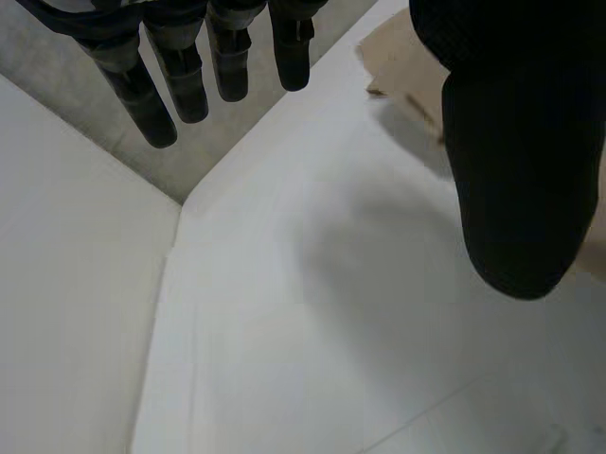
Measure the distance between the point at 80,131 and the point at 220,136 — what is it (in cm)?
20.8

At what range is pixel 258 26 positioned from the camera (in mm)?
544

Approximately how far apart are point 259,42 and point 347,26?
0.136m

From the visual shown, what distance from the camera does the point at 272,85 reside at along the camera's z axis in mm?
594

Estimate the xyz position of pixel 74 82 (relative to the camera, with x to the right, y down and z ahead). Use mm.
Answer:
(-326, -210, 524)

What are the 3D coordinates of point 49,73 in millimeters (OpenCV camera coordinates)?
(-352, -218, 510)

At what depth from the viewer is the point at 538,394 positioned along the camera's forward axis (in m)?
0.129

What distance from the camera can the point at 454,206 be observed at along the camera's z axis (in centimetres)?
20.7

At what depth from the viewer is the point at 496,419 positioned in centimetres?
13.3

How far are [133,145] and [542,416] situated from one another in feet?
2.046

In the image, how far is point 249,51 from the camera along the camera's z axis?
561 millimetres

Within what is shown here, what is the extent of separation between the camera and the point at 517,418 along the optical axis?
0.129m

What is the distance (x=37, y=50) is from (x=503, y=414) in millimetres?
639

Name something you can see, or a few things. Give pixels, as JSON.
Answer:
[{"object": "bare table", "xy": [312, 322]}, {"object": "shorts", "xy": [394, 48]}]

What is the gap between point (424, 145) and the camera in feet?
0.843
